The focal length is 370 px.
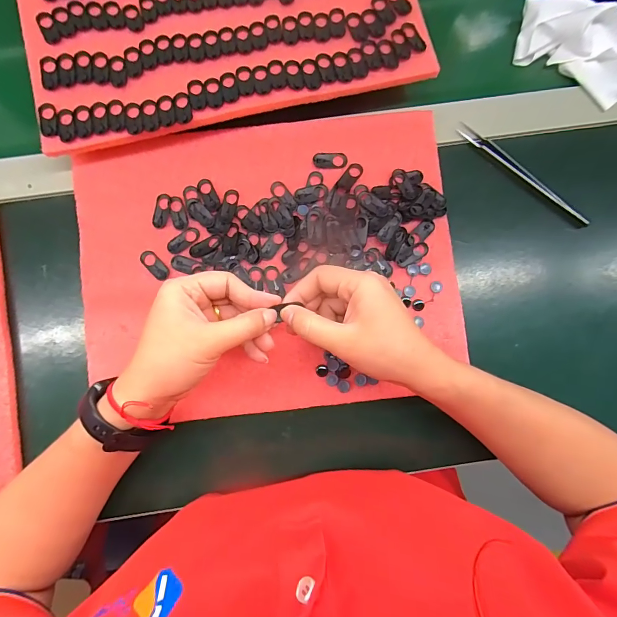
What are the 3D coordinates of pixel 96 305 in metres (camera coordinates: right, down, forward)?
(-0.193, -0.003, 0.334)

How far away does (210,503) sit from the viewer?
0.893 ft

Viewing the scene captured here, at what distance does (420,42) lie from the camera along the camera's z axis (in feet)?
1.077

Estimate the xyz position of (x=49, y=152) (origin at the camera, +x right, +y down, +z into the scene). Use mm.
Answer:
(-221, -134, 314)

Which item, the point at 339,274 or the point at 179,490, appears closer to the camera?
the point at 339,274

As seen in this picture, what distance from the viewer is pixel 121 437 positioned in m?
0.250

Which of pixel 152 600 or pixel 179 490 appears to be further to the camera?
pixel 179 490

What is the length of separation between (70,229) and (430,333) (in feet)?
1.141

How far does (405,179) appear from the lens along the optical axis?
0.344 m

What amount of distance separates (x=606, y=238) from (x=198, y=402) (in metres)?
0.418

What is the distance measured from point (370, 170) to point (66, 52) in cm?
28.7

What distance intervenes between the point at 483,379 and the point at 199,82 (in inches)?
13.19

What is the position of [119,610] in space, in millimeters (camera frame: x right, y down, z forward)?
(-103, 164, 201)

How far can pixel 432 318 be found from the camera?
338 mm

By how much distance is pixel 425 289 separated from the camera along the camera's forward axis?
339mm

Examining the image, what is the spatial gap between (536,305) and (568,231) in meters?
0.082

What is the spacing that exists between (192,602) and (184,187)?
30.9cm

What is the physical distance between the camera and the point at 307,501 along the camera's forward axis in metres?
0.255

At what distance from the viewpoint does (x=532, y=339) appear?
1.151 ft

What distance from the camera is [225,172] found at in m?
0.343

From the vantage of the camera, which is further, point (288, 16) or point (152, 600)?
point (288, 16)
